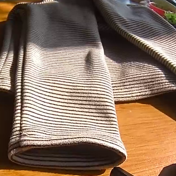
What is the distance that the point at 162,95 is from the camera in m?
0.254

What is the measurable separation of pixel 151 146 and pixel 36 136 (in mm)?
108

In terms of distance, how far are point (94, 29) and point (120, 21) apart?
4.9cm

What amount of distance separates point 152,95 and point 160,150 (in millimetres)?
70

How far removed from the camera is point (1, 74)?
0.693ft

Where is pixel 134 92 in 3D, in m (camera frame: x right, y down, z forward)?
(0.053, 0.003, 0.236)

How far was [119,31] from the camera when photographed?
314 millimetres

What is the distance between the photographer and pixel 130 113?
0.717 ft

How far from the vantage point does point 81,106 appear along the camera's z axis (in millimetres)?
198

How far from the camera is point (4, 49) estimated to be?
25.4 cm

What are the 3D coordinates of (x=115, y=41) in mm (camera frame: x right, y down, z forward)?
(43, -71, 321)

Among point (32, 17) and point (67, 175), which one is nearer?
point (67, 175)

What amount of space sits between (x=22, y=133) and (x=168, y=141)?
0.141 m

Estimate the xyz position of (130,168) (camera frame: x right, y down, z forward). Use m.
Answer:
(0.038, 0.065, 0.166)

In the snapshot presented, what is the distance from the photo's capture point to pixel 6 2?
1.495 feet

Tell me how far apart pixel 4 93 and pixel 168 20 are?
2.456 meters

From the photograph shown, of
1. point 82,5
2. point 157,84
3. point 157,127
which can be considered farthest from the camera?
point 82,5

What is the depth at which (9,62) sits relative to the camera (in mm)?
232

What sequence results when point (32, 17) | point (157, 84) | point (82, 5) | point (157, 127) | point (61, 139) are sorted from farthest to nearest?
1. point (82, 5)
2. point (32, 17)
3. point (157, 84)
4. point (157, 127)
5. point (61, 139)

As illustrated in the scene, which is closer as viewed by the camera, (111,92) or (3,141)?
(3,141)

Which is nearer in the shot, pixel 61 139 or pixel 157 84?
pixel 61 139

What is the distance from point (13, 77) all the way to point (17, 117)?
0.185ft

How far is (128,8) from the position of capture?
38.2 cm
